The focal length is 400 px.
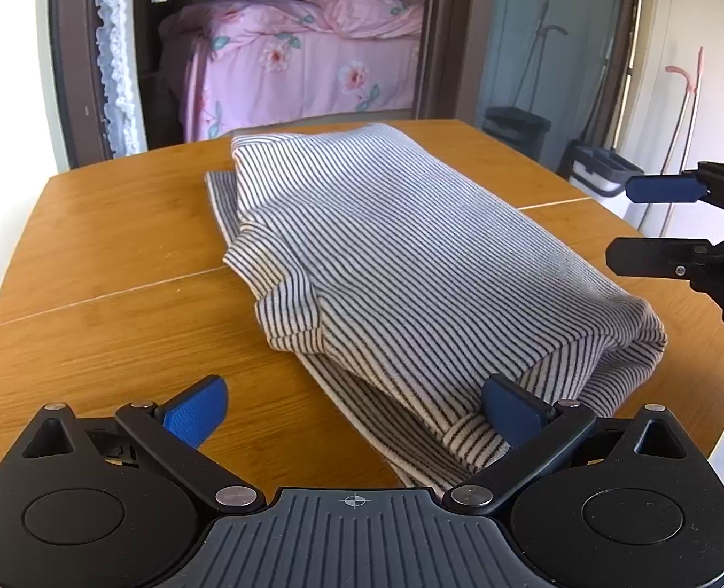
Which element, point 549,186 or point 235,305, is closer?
point 235,305

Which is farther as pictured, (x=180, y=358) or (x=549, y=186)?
(x=549, y=186)

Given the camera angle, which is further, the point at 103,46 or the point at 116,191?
the point at 103,46

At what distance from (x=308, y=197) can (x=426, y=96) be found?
74.7 cm

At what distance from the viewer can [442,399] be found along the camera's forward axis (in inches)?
5.85

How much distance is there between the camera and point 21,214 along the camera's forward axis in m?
0.426

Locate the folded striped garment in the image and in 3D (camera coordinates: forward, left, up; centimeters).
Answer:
[405,251], at (22.5, -2.5, 2.4)

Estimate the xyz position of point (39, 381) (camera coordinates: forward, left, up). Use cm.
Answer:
(16.2, 17.5, -4.9)

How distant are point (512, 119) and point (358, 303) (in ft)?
4.431

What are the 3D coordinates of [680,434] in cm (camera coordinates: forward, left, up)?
(6.7, -7.4, -3.3)

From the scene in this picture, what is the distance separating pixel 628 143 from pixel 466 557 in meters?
1.623

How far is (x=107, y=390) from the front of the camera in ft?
0.549

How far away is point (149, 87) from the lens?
235.1cm

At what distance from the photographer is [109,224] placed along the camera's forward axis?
0.280 m

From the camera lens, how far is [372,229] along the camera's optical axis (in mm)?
240

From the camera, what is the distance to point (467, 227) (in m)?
0.253

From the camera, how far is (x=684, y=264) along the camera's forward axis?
0.142 metres

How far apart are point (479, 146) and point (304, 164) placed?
1.010 ft
